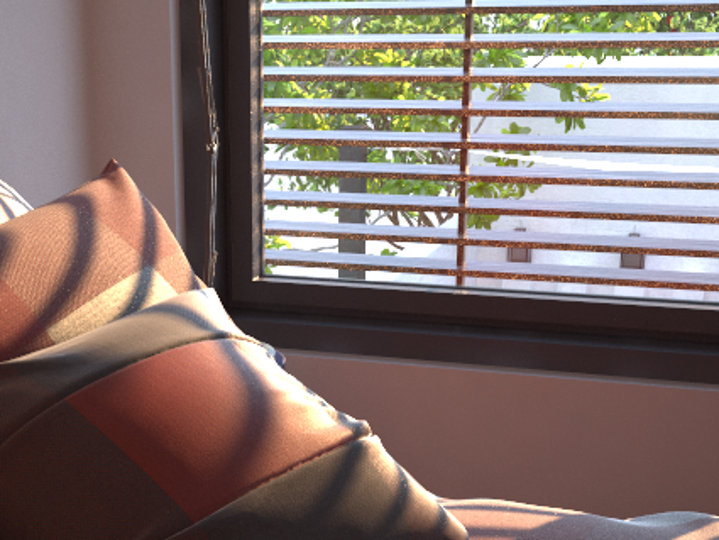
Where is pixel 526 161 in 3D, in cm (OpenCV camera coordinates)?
(35, -22, 332)

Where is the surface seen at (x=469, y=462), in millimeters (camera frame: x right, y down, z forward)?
(240, 420, 3299)

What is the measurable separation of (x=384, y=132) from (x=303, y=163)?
0.20 m

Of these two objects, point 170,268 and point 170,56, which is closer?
point 170,268

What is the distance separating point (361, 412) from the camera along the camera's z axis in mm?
3354

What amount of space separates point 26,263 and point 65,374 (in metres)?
0.34

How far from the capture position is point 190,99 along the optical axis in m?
3.39

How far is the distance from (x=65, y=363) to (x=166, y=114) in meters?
1.62

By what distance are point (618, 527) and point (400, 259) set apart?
1420 mm

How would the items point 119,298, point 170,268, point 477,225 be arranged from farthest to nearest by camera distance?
point 477,225 > point 170,268 > point 119,298

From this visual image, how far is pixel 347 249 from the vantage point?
11.4ft

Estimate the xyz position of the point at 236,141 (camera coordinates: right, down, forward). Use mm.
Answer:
(-282, -290, 3458)

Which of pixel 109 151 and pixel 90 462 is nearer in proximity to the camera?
pixel 90 462

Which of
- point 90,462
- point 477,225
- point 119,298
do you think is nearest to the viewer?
point 90,462

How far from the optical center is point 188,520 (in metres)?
1.63

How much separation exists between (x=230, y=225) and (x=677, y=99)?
102cm

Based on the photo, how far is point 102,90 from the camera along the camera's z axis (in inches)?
134

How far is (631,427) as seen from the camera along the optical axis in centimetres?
318

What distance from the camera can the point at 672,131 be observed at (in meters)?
3.22

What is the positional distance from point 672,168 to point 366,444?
5.18 feet

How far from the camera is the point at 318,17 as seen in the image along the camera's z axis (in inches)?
134

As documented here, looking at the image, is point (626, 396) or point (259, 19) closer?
point (626, 396)

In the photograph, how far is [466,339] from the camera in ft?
10.8
